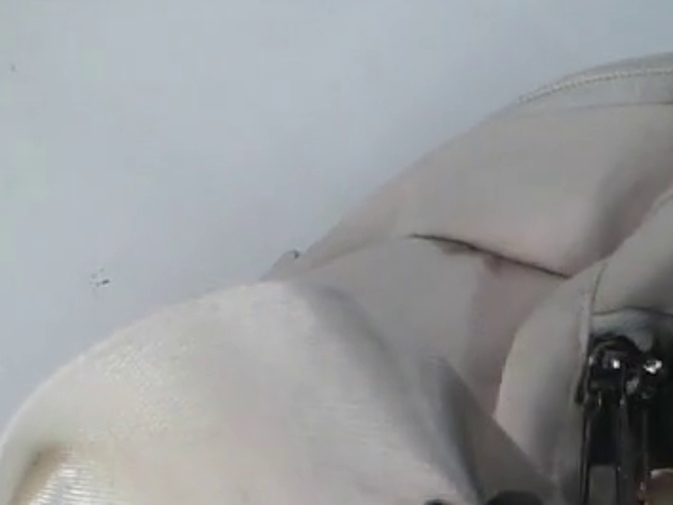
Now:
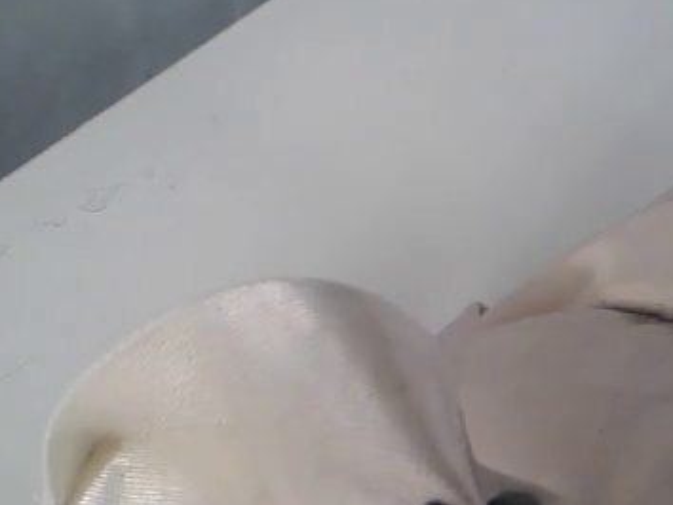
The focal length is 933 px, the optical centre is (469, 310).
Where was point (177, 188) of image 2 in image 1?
out of view
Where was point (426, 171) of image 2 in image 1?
[252, 118]
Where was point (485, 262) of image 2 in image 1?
[317, 212]
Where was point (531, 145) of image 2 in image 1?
[363, 90]
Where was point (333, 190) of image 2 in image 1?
[150, 139]
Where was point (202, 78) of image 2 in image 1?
out of view
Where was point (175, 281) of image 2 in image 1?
out of view
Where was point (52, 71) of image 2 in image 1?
out of view
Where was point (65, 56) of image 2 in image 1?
out of view
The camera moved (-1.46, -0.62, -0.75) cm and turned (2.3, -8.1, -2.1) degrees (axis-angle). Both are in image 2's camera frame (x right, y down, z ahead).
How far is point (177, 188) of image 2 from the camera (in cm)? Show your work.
In image 1: out of view, so can't triangulate
Depth by eye: about 44.5 cm
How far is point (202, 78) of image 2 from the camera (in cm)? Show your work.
In image 1: out of view, so can't triangulate
Depth by eye: about 48.8 cm
